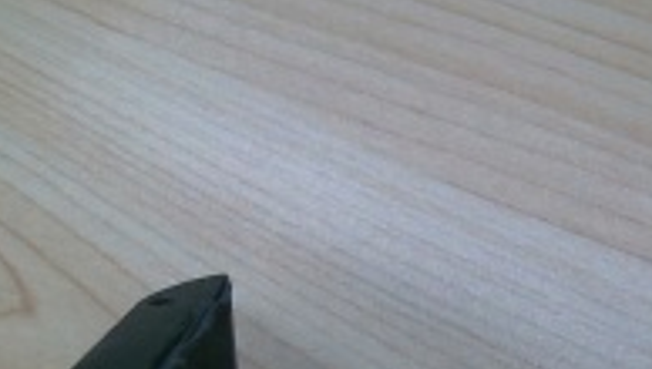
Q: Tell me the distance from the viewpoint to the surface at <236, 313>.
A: 11.5 centimeters
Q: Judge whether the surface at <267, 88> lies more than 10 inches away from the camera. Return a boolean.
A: false
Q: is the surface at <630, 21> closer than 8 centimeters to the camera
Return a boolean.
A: false
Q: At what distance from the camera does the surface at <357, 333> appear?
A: 11.0 centimeters
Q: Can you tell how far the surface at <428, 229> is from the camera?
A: 11.9 centimeters
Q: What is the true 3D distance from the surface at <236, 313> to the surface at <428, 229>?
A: 3.3 centimeters
